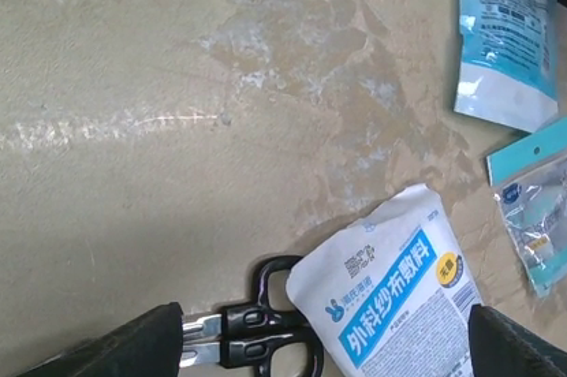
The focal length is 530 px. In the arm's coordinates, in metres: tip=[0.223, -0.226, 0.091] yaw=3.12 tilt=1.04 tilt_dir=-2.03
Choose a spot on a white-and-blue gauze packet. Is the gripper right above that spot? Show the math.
White-and-blue gauze packet: at (402, 320)
Spot straight below the gripper: (213, 300)
Offset right in the picture ≈ 0.083 m
Offset up in the picture ≈ -0.011 m
Picture right, in the arm's axes = (cos(yaw), sin(yaw)) = (cos(3.12), sin(3.12)) = (-1.000, 0.022)
Picture up, in the arm's axes = (-sin(yaw), cos(yaw)) = (-0.022, -1.000)
Move = offset right × picture right + offset up × picture up = 0.083 × (-1.000, 0.022) + (-0.011) × (-0.022, -1.000) = (-0.083, 0.013) m
Target = tip + move = (0.223, -0.226) + (-0.083, 0.013) = (0.140, -0.213) m
Length of the move = √((-0.083)² + 0.013²) = 0.084 m
Lined up (within 0.02 m)? 0.084 ≥ 0.02, so no
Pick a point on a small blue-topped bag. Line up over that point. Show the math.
Small blue-topped bag: at (543, 202)
Spot straight below the gripper: (213, 300)
Offset right in the picture ≈ 0.208 m
Offset up in the picture ≈ 0.053 m
Picture right, in the arm's axes = (cos(yaw), sin(yaw)) = (cos(3.12), sin(3.12)) = (-1.000, 0.022)
Picture up, in the arm's axes = (-sin(yaw), cos(yaw)) = (-0.022, -1.000)
Move = offset right × picture right + offset up × picture up = 0.208 × (-1.000, 0.022) + 0.053 × (-0.022, -1.000) = (-0.209, -0.048) m
Target = tip + move = (0.223, -0.226) + (-0.209, -0.048) = (0.014, -0.274) m
Length of the move = √((-0.209)² + (-0.048)²) = 0.214 m
Already lined up (within 0.02 m)? 0.214 ≥ 0.02, so no
